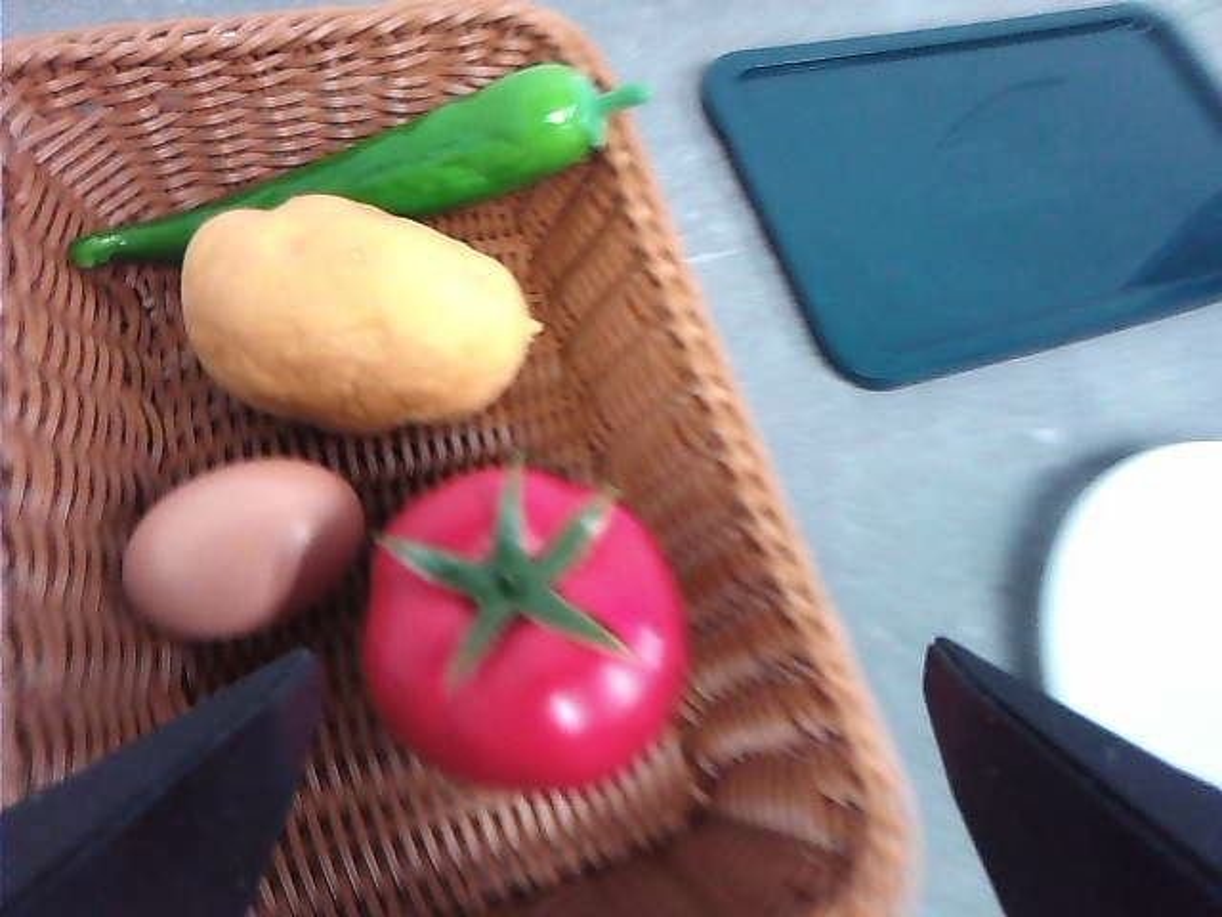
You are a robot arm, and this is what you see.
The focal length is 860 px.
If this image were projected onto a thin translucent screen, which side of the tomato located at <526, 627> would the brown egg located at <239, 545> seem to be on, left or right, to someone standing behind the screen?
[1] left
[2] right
[2]
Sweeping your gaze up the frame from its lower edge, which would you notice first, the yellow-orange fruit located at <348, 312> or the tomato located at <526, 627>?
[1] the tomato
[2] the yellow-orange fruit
[1]
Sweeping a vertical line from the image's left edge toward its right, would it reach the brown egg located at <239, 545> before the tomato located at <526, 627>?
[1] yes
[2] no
[1]
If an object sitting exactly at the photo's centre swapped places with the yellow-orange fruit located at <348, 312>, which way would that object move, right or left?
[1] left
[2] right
[1]
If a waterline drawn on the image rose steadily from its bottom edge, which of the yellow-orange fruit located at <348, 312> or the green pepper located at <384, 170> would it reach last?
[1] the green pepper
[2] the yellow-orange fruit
[1]
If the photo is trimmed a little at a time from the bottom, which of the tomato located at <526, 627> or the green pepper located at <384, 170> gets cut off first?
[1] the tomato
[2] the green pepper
[1]
